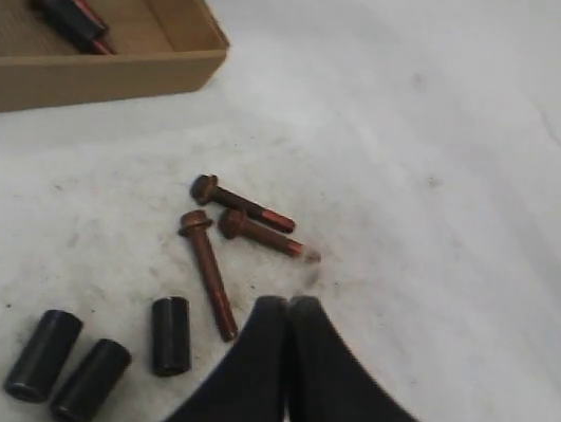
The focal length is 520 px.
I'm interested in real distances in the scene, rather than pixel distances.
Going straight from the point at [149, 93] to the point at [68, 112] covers 5.6 cm.
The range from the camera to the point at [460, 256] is 44.0 cm.
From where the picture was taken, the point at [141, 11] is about 37.3 cm away.
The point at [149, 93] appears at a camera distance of 33.4 cm.
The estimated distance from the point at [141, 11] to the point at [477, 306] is 33.9 cm.
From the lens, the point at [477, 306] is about 41.8 cm away.
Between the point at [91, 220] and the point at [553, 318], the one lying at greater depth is the point at [553, 318].
